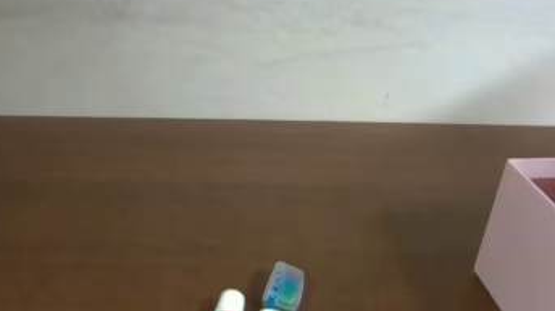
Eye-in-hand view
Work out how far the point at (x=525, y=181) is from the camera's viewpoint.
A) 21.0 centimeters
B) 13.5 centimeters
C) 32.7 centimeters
C)
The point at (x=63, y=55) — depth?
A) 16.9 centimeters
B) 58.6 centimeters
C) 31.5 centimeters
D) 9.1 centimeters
B)
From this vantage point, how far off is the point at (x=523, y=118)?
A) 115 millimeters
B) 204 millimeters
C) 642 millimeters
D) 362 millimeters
C)
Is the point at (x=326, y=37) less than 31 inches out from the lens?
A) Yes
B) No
A)
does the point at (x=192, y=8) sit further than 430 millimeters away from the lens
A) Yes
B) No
A)
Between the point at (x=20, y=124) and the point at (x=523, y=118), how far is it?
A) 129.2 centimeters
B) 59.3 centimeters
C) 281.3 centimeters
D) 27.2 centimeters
B)
